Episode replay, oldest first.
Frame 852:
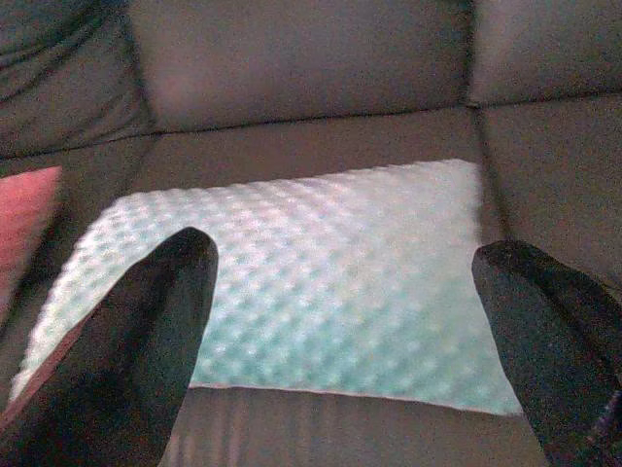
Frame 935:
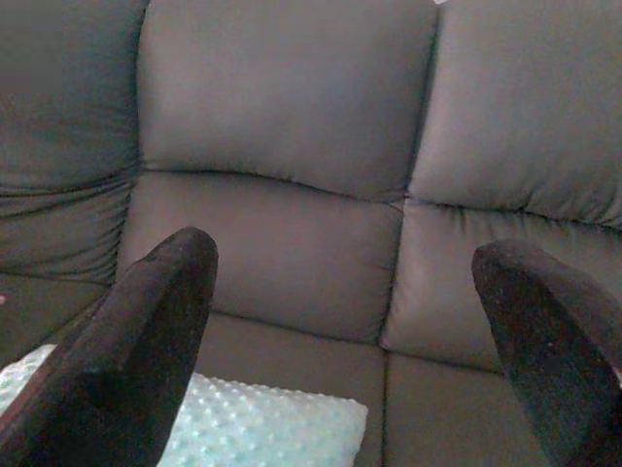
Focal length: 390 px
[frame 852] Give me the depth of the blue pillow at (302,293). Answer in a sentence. The picture puts the blue pillow at (302,293) at a depth of 30.7 cm.
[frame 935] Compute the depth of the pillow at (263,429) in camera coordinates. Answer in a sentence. From where the picture was taken, the pillow at (263,429) is about 39.2 cm away.
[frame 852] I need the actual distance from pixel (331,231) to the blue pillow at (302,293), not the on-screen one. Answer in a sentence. The segment joining pixel (331,231) and the blue pillow at (302,293) has a length of 5.9 cm.
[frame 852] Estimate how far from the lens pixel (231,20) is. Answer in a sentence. The camera is separated from pixel (231,20) by 56.8 cm.
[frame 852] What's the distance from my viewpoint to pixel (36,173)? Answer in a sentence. As far as I can tell, pixel (36,173) is 52.1 cm from the camera.
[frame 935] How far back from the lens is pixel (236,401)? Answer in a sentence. Pixel (236,401) sits 42.4 cm from the camera.
